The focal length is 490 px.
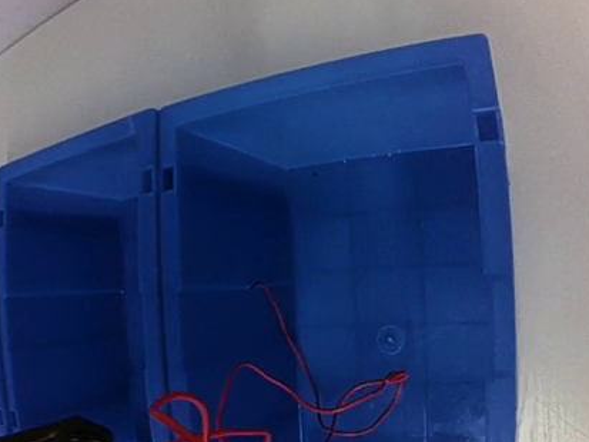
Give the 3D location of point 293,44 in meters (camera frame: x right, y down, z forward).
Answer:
(-0.001, -0.124, 0.330)

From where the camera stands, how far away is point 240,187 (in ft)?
0.886

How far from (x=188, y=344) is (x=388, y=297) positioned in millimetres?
124

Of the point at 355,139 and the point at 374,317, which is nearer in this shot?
the point at 355,139

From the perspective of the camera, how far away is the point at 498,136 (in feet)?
0.530

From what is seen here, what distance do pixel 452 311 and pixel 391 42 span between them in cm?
17.2

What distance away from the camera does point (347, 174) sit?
0.301m

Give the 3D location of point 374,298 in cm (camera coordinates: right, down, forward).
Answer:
(4.8, 4.6, 28.6)

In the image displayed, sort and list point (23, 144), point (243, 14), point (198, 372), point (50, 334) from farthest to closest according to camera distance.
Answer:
point (23, 144) > point (243, 14) > point (50, 334) > point (198, 372)

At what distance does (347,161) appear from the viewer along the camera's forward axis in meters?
0.302

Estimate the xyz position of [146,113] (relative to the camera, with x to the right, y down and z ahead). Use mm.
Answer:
(-73, -54, 231)

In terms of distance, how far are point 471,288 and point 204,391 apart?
155 millimetres

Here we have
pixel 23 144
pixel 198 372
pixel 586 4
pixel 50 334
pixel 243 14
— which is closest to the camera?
pixel 198 372

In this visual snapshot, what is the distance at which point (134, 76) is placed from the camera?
39.6cm

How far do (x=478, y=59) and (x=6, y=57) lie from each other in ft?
1.834

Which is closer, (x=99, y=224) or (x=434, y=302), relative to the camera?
(x=434, y=302)

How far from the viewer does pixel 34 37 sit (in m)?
0.481

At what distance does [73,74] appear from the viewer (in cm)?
43.7

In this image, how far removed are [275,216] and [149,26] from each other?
8.88 inches

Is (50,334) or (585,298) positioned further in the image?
(50,334)

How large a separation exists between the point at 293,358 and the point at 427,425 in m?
0.093

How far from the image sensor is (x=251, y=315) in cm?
26.5

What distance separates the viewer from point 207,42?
1.195ft
